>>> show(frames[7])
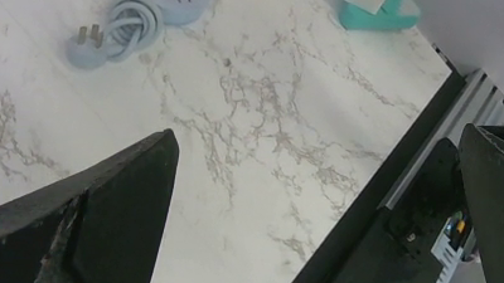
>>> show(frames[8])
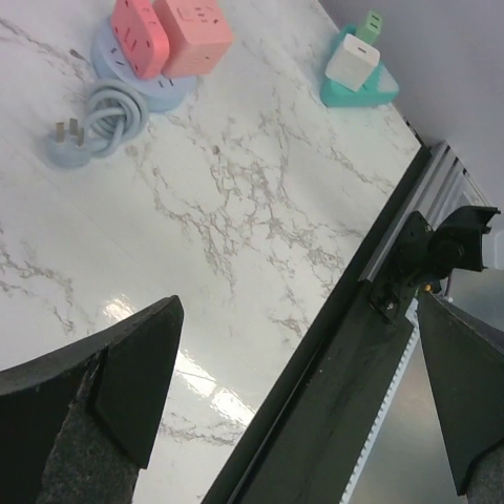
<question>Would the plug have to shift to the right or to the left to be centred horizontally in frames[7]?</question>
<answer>right</answer>
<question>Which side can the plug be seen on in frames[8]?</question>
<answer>left</answer>
